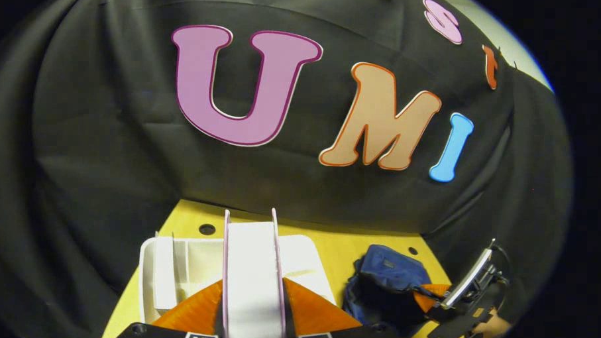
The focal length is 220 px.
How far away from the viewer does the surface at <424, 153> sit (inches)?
24.0 in, roughly.

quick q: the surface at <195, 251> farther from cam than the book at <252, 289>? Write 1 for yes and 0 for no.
1

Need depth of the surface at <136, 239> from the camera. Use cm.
49.9 cm, roughly.

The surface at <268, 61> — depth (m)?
About 0.349 m.

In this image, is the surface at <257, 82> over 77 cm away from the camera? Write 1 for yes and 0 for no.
0

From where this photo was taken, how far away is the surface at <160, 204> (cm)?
Its depth is about 56.3 cm.

